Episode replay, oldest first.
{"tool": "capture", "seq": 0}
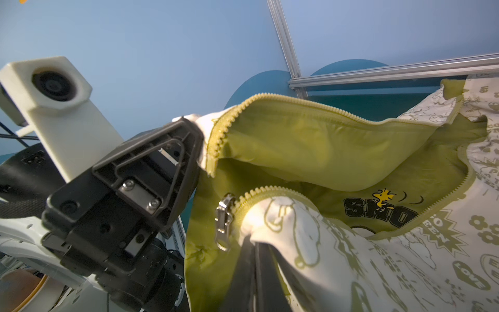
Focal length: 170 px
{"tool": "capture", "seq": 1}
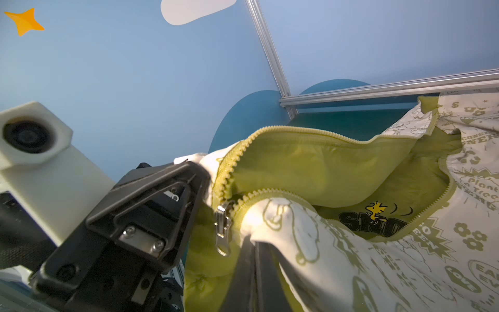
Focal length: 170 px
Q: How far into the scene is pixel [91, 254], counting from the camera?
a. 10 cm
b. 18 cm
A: a
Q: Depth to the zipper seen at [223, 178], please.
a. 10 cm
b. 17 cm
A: a
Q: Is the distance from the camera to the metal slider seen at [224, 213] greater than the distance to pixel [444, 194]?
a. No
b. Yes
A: a
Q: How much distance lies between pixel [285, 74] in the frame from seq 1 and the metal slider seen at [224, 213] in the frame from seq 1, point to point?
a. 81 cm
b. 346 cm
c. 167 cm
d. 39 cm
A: a
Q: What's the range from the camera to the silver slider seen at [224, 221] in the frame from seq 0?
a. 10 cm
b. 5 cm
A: a
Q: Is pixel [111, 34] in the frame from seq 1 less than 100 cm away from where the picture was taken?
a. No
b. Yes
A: b
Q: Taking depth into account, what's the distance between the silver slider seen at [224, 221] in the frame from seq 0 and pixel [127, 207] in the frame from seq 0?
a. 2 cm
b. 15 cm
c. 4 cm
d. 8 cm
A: d
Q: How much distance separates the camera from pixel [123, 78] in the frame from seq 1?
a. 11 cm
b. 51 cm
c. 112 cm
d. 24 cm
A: b
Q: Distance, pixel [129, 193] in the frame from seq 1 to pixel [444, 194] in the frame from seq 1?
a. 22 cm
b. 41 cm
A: b
